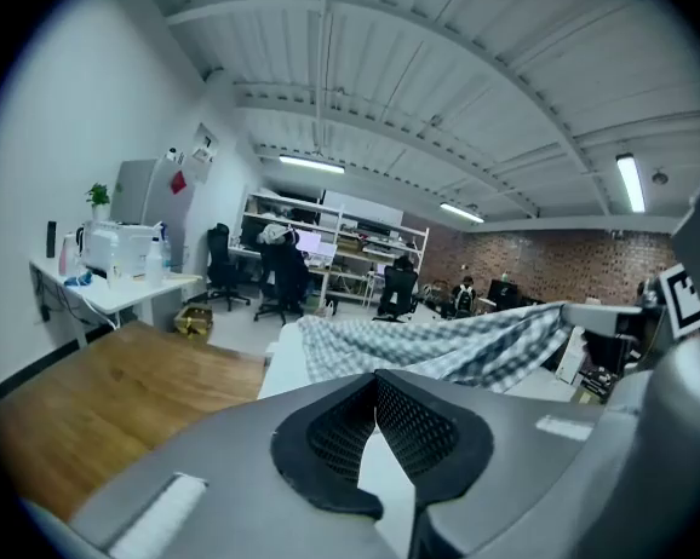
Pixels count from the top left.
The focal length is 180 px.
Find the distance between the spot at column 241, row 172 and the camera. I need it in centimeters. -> 272.3 centimeters
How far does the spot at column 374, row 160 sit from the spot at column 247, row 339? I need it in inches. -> 134.2 inches
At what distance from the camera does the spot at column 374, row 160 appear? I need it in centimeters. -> 296.2 centimeters
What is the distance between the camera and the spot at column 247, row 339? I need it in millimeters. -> 1733 millimeters
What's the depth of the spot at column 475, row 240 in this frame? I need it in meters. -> 4.112 meters
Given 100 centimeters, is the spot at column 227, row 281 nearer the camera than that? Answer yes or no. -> no
